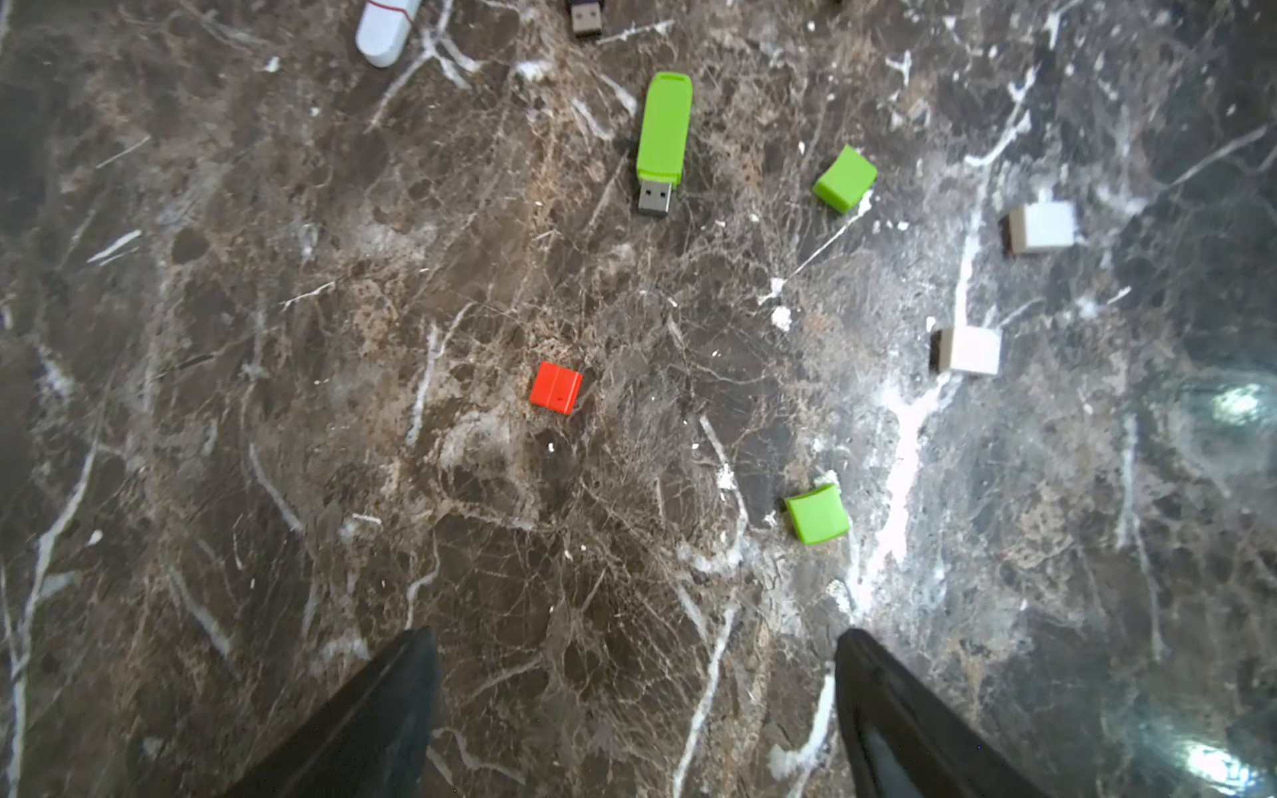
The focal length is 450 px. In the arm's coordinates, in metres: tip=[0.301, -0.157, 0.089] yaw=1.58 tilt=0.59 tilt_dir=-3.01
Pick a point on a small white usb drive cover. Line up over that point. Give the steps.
Small white usb drive cover: pixel (383, 31)
Spot straight below the gripper: (650, 562)
Gap right in the picture ~ -0.113 m
Gap up in the picture ~ 0.211 m
Picture right, in the arm's axes = (cos(yaw), sin(yaw)) = (cos(1.58), sin(1.58)) = (-0.009, 1.000)
Picture up, in the arm's axes = (-sin(yaw), cos(yaw)) = (-1.000, -0.009)
Move = gap right * picture right + gap up * picture up = -0.113 * (-0.009, 1.000) + 0.211 * (-1.000, -0.009) = (-0.210, -0.115) m
Target = tip + move = (0.301, -0.157) + (-0.210, -0.115) = (0.091, -0.272) m
Length of the move = sqrt((-0.210)**2 + (-0.115)**2) = 0.239 m
Lined up before the move (within 0.02 m)? 0.239 >= 0.02, so no
